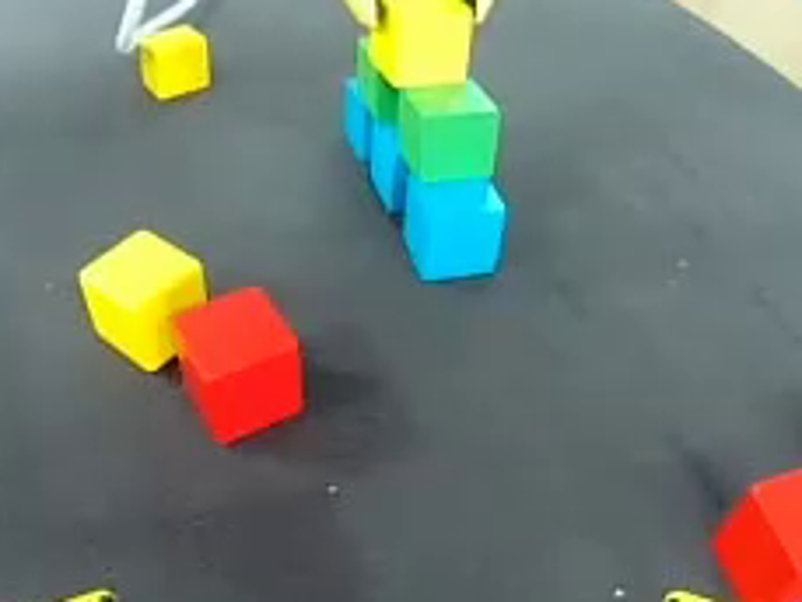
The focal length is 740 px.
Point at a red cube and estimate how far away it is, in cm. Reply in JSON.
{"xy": [236, 344], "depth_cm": 20.7}
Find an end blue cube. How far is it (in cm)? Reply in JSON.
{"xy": [453, 222], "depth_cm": 26.5}
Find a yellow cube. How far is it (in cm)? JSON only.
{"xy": [141, 281], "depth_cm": 22.3}
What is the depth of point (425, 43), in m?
0.258
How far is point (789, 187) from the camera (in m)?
0.348
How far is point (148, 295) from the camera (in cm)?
21.8
